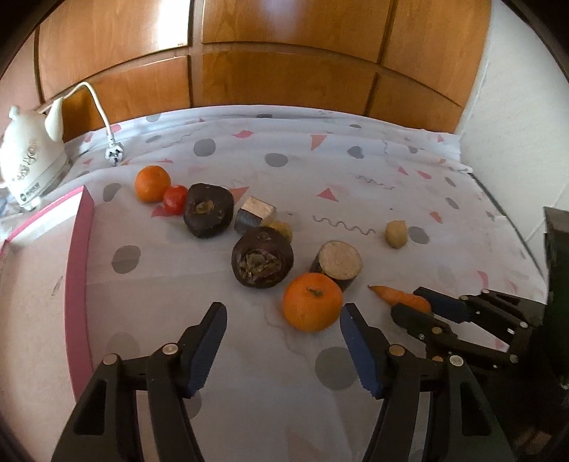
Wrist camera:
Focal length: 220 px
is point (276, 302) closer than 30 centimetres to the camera Yes
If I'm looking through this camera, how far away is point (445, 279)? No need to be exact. About 19 centimetres
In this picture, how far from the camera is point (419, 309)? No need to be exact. About 14 centimetres
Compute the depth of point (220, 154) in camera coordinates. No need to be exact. About 27 centimetres
